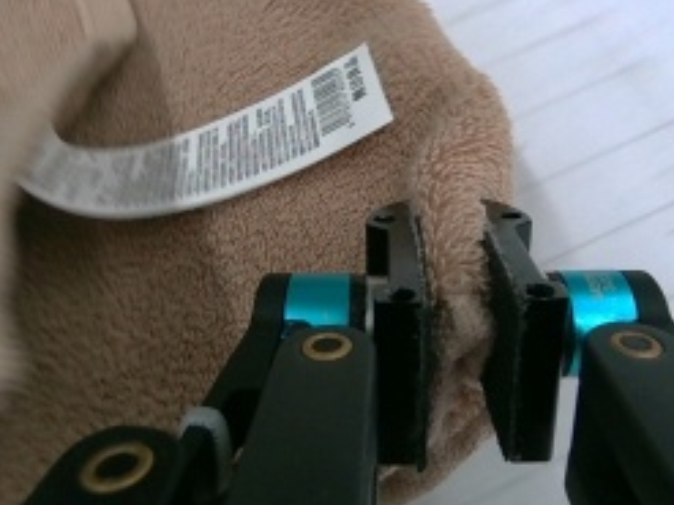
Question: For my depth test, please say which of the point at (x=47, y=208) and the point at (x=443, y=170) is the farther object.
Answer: The point at (x=47, y=208).

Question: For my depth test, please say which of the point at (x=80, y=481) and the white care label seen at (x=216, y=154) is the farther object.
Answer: The white care label seen at (x=216, y=154).

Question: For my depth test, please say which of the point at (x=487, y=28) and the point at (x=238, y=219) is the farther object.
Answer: The point at (x=487, y=28).

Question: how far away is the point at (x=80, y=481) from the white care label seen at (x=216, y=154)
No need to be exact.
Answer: 11cm.

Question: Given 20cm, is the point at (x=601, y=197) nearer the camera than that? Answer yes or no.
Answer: Yes.

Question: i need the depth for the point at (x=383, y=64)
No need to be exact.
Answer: 16cm.

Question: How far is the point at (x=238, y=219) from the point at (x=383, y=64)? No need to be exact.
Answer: 6cm.

